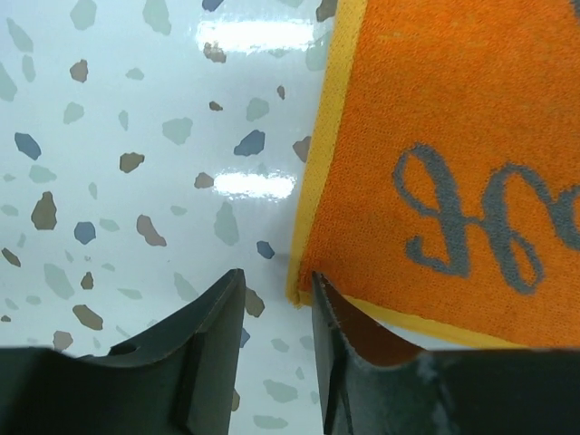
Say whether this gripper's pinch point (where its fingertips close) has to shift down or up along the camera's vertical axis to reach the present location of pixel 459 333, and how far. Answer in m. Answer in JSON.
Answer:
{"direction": "down", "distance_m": 0.025}

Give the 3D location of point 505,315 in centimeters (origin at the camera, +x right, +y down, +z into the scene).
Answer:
(8.7, 4.0, 14.5)

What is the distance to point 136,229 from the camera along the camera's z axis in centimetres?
18.1

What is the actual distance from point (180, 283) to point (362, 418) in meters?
0.147

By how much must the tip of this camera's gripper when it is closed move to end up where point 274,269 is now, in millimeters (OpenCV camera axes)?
(-2, -1, 21)

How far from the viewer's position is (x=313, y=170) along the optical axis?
0.479ft

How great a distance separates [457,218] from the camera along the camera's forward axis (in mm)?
136

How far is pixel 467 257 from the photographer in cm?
14.0

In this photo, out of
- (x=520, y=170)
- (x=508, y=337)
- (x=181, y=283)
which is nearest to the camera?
(x=520, y=170)

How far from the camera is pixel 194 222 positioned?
0.561 feet

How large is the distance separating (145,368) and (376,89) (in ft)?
0.384

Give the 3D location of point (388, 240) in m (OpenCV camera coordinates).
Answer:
(0.038, 0.008, 0.145)

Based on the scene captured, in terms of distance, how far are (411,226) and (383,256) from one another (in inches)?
0.68

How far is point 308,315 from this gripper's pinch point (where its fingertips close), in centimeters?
3.8

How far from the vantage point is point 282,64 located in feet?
0.451

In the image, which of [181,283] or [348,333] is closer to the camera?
[348,333]

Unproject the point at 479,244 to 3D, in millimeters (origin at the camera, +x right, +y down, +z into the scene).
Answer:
(72, 9, 137)

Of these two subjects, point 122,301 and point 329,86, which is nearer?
point 329,86

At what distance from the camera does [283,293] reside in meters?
0.173

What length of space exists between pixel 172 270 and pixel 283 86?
108mm

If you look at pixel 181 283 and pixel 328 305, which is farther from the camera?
pixel 181 283

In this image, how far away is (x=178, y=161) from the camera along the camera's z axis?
0.162 meters

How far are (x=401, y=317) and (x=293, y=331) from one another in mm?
55

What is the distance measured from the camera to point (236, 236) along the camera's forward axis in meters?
0.168

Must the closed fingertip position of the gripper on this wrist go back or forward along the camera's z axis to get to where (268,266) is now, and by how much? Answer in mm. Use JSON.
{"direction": "forward", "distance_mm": 22}

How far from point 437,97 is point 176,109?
107mm

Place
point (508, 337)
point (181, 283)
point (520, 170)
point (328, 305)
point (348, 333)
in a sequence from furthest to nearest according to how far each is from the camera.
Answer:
point (181, 283)
point (508, 337)
point (520, 170)
point (328, 305)
point (348, 333)
